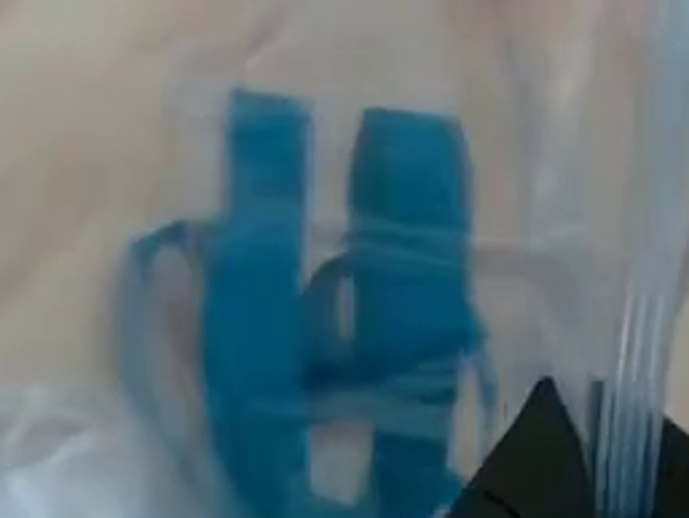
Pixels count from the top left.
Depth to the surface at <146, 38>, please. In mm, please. 216
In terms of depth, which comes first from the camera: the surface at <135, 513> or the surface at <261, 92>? surface at <135, 513>
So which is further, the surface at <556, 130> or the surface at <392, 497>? surface at <556, 130>
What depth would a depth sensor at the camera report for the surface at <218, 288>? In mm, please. 200
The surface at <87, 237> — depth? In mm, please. 197
